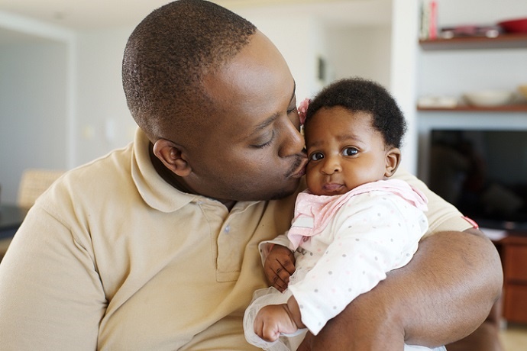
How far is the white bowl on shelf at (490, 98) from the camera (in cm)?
382.2
